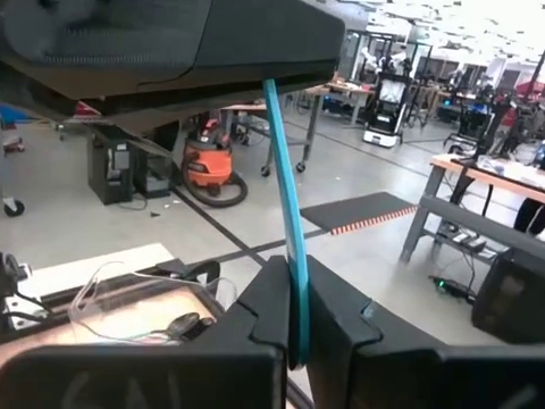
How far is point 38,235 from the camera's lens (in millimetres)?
2246

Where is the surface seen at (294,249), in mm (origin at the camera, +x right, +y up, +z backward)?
(6, -12, -96)

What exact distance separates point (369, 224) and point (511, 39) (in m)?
3.39

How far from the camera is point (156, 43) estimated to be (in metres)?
0.09

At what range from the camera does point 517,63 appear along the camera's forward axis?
187.12 inches

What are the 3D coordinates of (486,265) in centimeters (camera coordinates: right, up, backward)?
(165.7, -47.2, -291.4)

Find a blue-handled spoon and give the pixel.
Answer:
[283, 193]

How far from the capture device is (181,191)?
3260mm

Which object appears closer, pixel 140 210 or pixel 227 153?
pixel 140 210

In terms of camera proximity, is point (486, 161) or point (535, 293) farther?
point (486, 161)

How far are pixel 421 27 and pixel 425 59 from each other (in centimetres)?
44.0

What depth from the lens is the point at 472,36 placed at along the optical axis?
501.9 cm

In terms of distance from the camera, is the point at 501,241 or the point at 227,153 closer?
the point at 501,241

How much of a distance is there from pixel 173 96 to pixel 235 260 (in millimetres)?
2354

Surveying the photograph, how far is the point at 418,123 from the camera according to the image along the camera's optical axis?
6.21m

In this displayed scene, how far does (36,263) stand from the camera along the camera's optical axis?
201.0cm

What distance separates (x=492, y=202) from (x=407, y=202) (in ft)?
2.57

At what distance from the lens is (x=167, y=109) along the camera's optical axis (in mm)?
121
